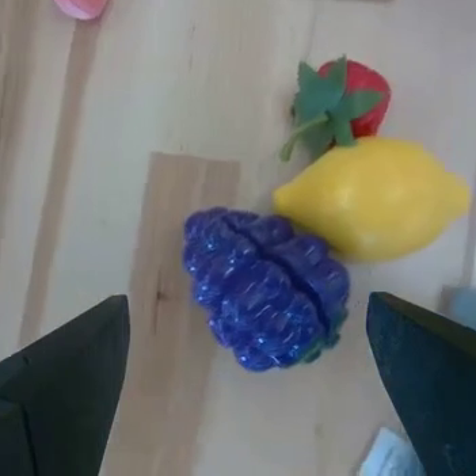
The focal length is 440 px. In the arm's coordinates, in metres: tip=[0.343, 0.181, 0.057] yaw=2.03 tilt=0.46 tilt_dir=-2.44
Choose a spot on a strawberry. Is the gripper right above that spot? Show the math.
Strawberry: pixel (349, 98)
Spot straight below the gripper: (252, 301)
Error right in the picture: about 0.033 m
Error up in the picture: about 0.067 m
Picture right, in the arm's axes = (cos(yaw), sin(yaw)) = (cos(2.03), sin(2.03)) = (-0.443, 0.896)
Picture up, in the arm's axes = (-sin(yaw), cos(yaw)) = (-0.896, -0.443)
Move = error right * picture right + error up * picture up = 0.033 * (-0.443, 0.896) + 0.067 * (-0.896, -0.443) = (-0.075, 0.000) m
Target = tip + move = (0.343, 0.181) + (-0.075, 0.000) = (0.268, 0.181) m
Length of the move = sqrt((-0.075)^2 + 0.000^2) = 0.075 m
Lined up (within 0.02 m)? 0.075 >= 0.02, so no
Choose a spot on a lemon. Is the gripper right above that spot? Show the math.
Lemon: pixel (373, 198)
Spot straight below the gripper: (252, 301)
Error right in the picture: about 0.038 m
Error up in the picture: about 0.032 m
Picture right, in the arm's axes = (cos(yaw), sin(yaw)) = (cos(2.03), sin(2.03)) = (-0.443, 0.896)
Picture up, in the arm's axes = (-sin(yaw), cos(yaw)) = (-0.896, -0.443)
Move = error right * picture right + error up * picture up = 0.038 * (-0.443, 0.896) + 0.032 * (-0.896, -0.443) = (-0.046, 0.020) m
Target = tip + move = (0.343, 0.181) + (-0.046, 0.020) = (0.297, 0.201) m
Length of the move = sqrt((-0.046)^2 + 0.020^2) = 0.050 m
Lined up (within 0.02 m)? 0.050 >= 0.02, so no
